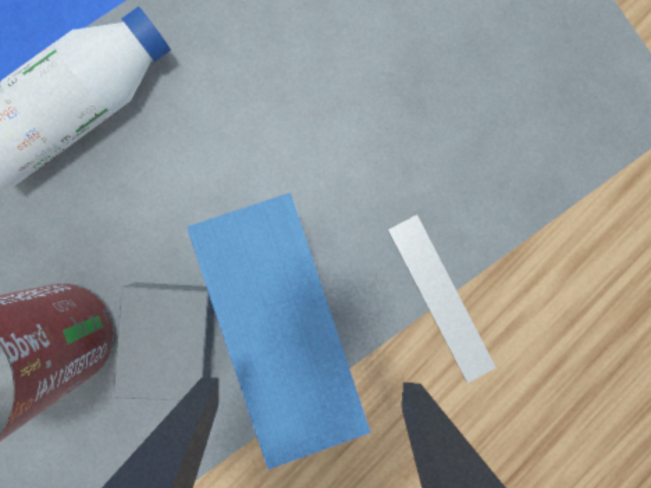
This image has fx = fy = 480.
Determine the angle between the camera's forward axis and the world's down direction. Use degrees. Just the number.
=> 4
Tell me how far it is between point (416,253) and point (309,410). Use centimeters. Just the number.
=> 13.9
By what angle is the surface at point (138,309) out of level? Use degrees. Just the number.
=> 0
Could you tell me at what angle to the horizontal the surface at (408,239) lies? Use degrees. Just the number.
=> 0
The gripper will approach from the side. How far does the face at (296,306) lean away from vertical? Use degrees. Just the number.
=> 90
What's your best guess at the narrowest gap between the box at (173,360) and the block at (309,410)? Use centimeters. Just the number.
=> 1.3
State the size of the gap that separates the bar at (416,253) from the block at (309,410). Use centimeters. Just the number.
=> 5.7
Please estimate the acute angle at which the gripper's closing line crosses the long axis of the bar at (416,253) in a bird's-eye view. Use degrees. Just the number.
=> 61
